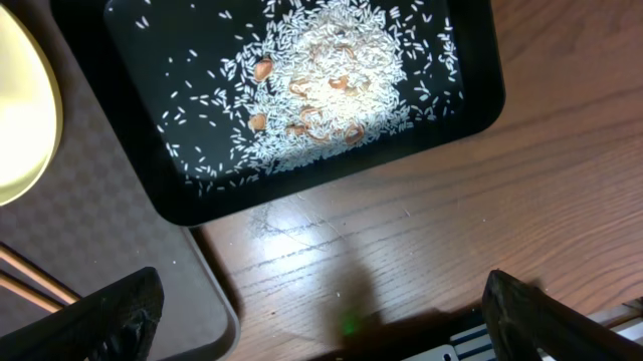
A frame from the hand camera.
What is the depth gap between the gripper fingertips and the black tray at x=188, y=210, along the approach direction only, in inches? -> 6.5 in.
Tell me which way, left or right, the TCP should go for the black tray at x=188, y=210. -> Left.
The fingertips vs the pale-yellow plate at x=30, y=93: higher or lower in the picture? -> Lower.
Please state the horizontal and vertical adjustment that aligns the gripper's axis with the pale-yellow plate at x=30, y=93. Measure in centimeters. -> Left: 22.5 cm and up: 2.7 cm.
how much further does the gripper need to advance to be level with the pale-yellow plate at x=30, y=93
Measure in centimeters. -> 18.3 cm.
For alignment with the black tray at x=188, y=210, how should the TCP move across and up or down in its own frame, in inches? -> Left: 4.3 in and down: 2.6 in.
